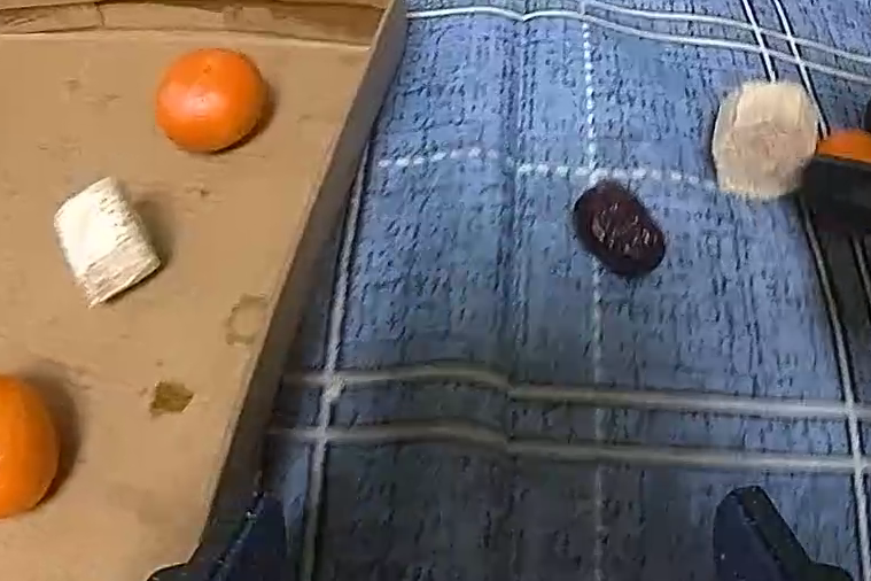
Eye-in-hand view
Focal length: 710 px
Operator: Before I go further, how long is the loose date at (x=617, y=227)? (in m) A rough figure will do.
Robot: 0.03 meters.
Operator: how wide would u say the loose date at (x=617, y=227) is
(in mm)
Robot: 20 millimeters.
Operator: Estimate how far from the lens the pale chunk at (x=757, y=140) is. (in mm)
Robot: 191 millimeters.
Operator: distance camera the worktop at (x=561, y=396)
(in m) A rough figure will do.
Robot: 0.17 meters.
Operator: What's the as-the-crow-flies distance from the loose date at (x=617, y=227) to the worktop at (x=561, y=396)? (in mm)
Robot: 48 millimeters.
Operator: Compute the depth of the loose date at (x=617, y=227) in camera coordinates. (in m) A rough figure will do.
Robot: 0.19 meters.
